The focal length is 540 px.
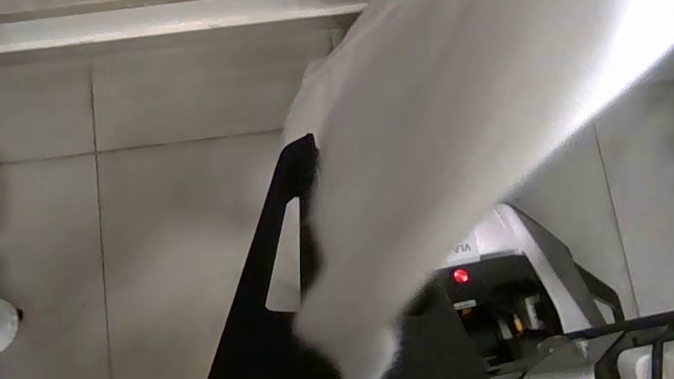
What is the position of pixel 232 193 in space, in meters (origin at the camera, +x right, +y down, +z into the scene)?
(-0.240, 0.009, 1.197)

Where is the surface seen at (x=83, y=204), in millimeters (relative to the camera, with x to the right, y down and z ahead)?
(-565, 34, 1135)

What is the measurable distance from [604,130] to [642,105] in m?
0.122

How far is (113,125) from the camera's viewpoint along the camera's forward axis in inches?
46.34

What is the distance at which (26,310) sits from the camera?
1074 millimetres

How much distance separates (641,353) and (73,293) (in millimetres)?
1056

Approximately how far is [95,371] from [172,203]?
15.25 inches

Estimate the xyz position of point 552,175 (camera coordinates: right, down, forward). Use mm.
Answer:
(489, -33, 1286)

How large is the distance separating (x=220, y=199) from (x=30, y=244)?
0.427m

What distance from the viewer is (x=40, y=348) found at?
1068 millimetres

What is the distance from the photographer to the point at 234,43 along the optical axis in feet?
4.136

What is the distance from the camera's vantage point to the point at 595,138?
52.07 inches

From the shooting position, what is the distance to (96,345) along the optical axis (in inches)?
42.85

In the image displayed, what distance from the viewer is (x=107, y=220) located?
113.9 centimetres

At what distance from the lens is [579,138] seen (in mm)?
1315

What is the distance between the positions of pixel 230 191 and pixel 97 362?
46.1cm

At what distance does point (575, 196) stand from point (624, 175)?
0.426ft

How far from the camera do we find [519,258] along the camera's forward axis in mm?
1030
